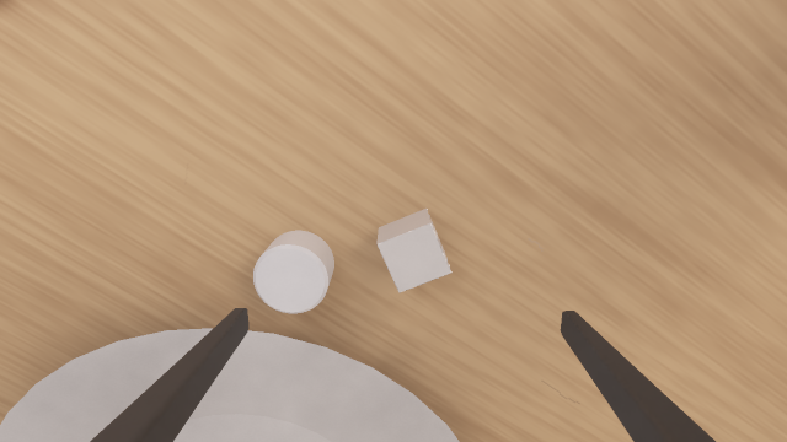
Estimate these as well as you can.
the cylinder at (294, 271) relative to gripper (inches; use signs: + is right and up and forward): -1.7, 0.0, 1.4
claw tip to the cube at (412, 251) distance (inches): 1.5
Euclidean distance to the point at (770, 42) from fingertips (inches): 6.8
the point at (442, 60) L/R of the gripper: right
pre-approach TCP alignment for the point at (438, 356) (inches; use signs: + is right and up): 0.6, -2.0
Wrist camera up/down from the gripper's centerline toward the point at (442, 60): up
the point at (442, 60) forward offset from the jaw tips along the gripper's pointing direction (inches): 2.2
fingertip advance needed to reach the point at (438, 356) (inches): 2.3
